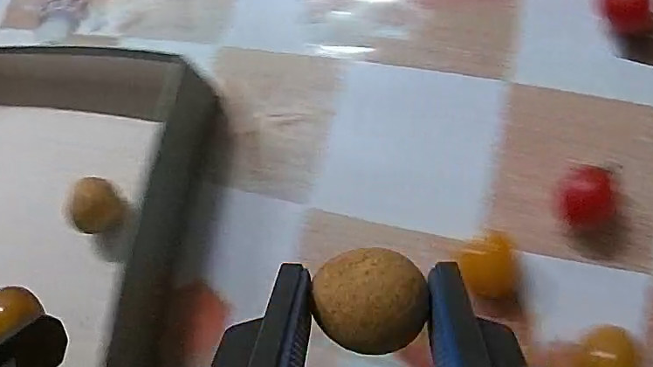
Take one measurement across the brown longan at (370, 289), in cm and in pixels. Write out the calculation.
Real size ≈ 2.4 cm
Edge pixels: (370, 247), (370, 355)
Size in pixels = 355 − 247 = 108 px
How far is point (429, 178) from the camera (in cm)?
19.9
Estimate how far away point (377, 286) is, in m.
0.11
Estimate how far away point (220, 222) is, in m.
0.21
